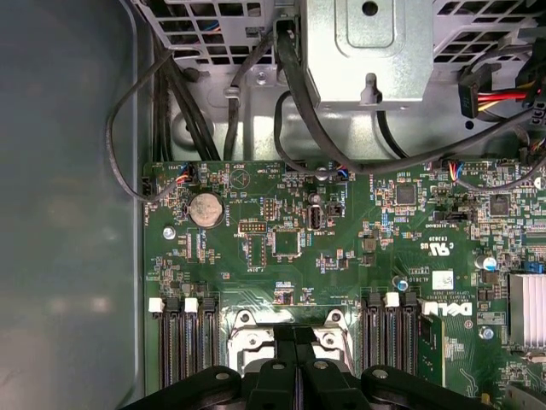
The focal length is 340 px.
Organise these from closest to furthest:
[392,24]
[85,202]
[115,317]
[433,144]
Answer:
[392,24] < [85,202] < [115,317] < [433,144]

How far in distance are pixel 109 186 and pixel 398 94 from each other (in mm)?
144

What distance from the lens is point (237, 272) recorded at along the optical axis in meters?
0.208

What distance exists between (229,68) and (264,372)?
18.5 centimetres

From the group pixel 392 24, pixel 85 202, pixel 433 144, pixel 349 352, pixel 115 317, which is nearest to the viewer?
pixel 392 24

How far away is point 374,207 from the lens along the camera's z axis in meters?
0.208

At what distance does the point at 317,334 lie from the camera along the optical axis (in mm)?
201

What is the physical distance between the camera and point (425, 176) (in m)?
0.208

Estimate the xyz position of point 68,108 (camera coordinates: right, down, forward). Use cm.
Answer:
(-8.5, -4.2, 13.9)

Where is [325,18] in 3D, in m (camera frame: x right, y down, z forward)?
(0.020, -0.072, 0.127)

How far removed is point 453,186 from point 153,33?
0.207 metres

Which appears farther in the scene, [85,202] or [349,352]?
[349,352]

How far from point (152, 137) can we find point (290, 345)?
0.526 ft

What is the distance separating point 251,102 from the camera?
8.79 inches

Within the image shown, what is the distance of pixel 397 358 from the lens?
20.3 cm

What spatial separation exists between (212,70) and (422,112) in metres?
0.142

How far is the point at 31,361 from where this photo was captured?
116 mm

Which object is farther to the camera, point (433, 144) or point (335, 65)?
point (433, 144)

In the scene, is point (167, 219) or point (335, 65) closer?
point (335, 65)

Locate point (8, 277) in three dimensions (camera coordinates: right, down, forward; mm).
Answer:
(-84, 22, 106)

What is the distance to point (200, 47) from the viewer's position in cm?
19.2

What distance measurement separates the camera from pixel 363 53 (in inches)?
5.00

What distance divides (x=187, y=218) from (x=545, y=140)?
225 mm
